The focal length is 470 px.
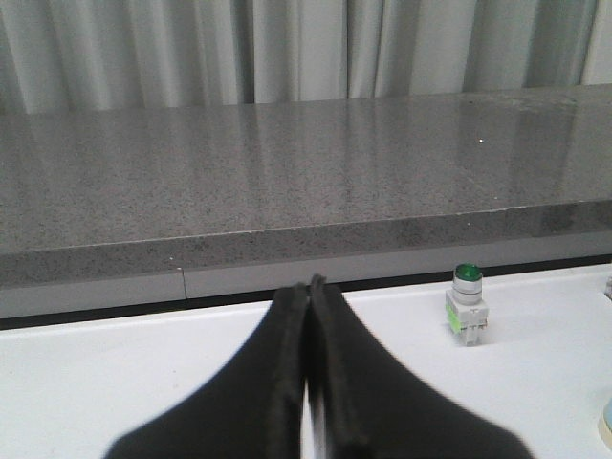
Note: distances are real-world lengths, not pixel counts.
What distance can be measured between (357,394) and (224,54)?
107.2 cm

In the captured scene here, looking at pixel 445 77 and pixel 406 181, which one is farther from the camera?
pixel 445 77

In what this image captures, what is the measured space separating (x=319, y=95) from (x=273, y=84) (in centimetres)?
11.3

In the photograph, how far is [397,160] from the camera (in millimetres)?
710

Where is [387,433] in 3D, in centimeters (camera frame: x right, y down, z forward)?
(1.0, 2.9, 6.0)

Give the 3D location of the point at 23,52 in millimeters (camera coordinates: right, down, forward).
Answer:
(-586, -323, 978)

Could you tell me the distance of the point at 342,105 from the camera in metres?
1.064

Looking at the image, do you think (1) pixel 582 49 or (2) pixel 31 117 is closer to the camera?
(2) pixel 31 117

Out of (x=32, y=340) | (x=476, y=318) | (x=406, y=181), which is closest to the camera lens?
(x=476, y=318)

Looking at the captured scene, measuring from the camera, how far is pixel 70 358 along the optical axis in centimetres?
47.7

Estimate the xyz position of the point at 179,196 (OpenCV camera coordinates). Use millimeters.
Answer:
(-164, -15, 603)

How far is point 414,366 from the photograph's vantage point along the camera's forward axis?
17.81 inches

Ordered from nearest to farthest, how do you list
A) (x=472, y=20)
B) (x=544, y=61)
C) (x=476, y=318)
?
(x=476, y=318) < (x=472, y=20) < (x=544, y=61)

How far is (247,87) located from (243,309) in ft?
2.285

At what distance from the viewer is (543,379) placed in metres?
0.433

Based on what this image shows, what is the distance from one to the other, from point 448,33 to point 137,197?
870 mm

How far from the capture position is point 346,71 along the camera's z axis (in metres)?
1.106

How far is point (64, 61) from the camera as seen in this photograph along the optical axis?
1.030 metres

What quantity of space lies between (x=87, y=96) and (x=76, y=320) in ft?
2.265

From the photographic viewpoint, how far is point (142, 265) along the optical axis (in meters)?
0.506

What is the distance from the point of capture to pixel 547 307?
52.8 centimetres

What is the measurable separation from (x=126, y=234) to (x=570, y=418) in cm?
45.4
